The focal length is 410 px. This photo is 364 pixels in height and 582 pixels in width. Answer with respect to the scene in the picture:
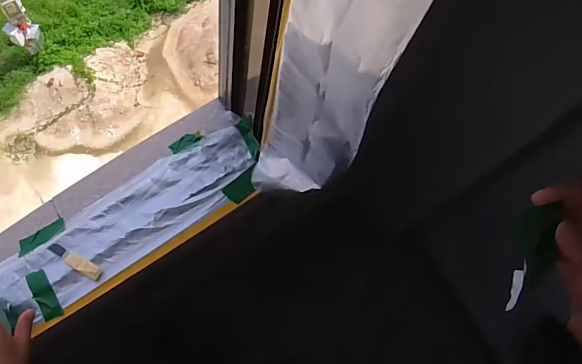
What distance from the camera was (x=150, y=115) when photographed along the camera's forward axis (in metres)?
7.513

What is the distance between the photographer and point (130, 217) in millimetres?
648

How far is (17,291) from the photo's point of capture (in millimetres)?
554

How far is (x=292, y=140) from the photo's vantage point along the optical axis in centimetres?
59.5

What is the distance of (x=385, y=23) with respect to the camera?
0.940ft

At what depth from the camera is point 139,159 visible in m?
0.720
